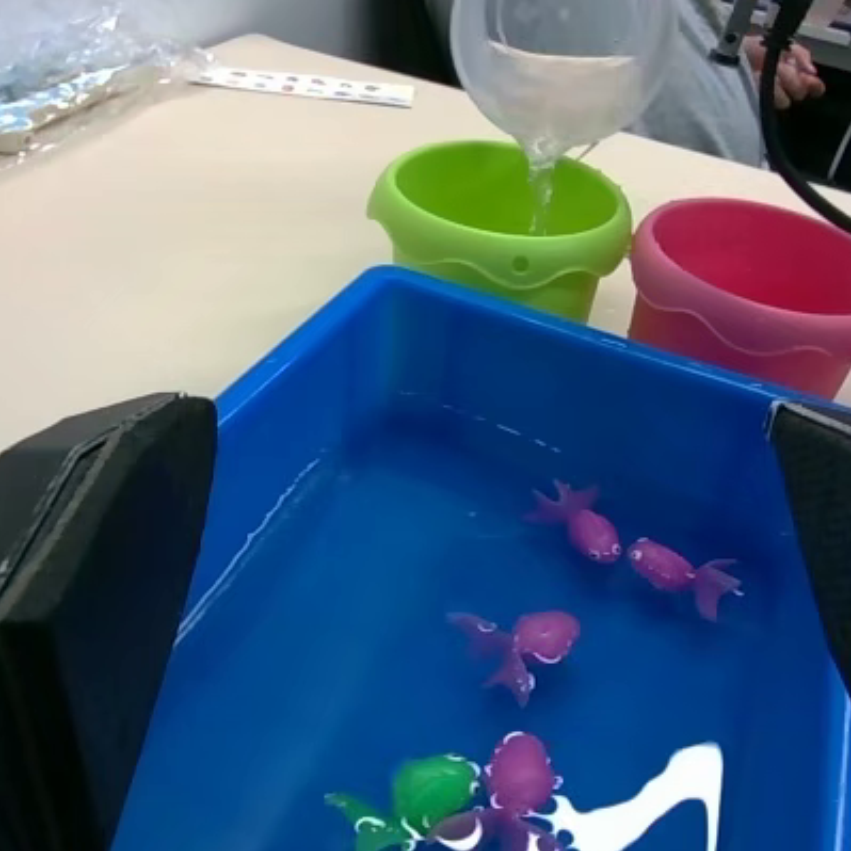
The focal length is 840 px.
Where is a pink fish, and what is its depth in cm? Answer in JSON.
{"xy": [655, 564], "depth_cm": 28.5}
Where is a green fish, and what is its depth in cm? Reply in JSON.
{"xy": [431, 788], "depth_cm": 21.3}
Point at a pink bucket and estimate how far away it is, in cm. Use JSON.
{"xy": [760, 325], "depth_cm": 29.4}
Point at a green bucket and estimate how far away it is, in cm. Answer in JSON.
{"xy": [451, 225], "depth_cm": 33.4}
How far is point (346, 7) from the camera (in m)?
0.888
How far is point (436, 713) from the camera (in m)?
0.236
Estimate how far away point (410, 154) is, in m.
0.388
